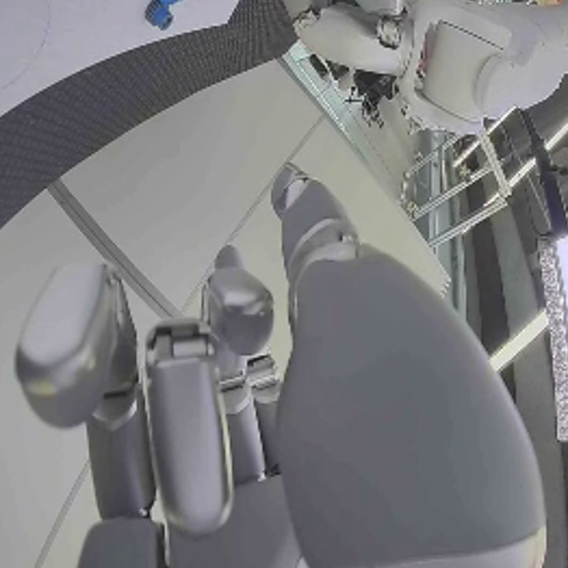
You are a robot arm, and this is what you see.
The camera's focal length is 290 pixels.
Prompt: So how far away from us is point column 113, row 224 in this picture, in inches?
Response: 35.2 in

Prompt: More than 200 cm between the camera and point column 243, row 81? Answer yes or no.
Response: No

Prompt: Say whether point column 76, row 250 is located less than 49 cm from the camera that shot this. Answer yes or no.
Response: No

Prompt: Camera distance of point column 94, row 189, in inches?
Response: 34.3 in

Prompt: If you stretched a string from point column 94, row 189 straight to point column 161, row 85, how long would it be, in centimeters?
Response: 69.7 cm

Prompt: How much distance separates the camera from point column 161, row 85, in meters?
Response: 0.359 m

